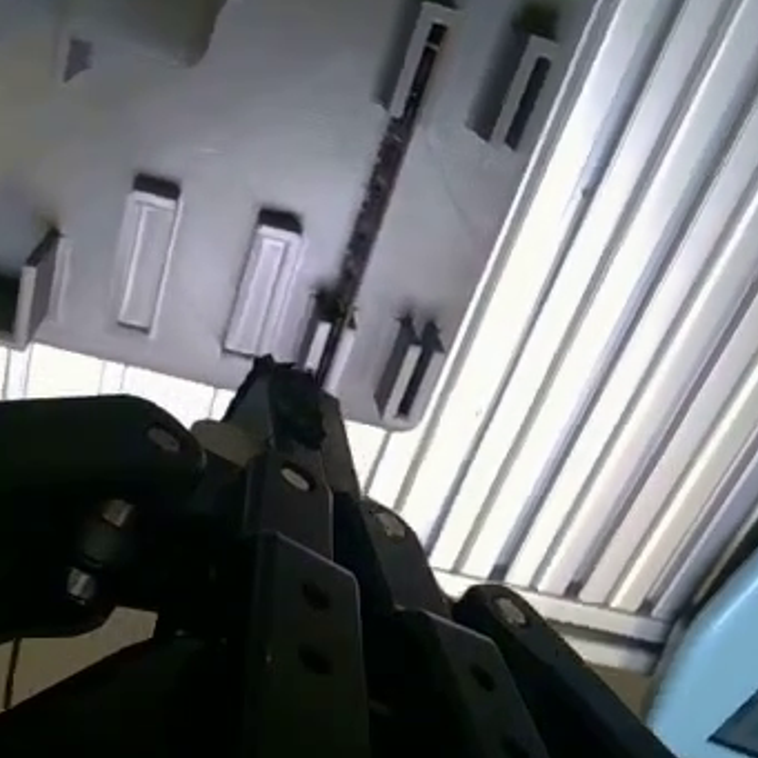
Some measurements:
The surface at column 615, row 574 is 0.0 inches above the table.
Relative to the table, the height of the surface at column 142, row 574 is 9.8 inches.
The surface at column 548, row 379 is 0.0 inches above the table.
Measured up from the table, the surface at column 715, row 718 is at 1.3 inches.
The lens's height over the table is 13.1 inches.
